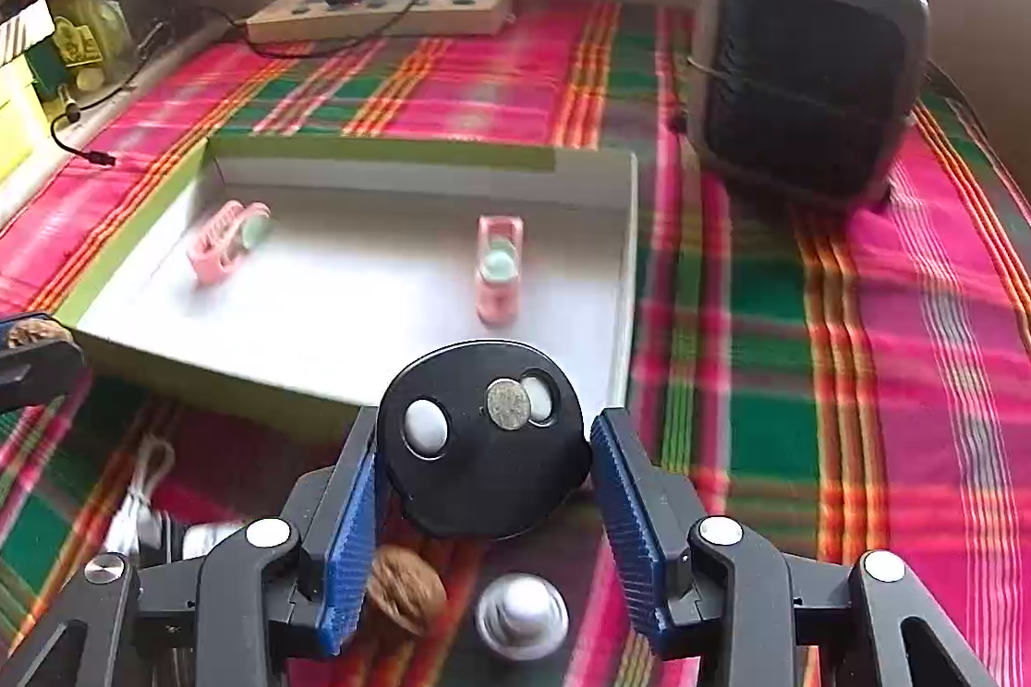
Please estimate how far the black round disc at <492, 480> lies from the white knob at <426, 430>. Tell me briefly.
~0.7 inches
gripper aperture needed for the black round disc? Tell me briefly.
Looks like 1.7 inches.
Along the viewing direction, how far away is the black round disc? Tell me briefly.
Approximately 4.3 inches.
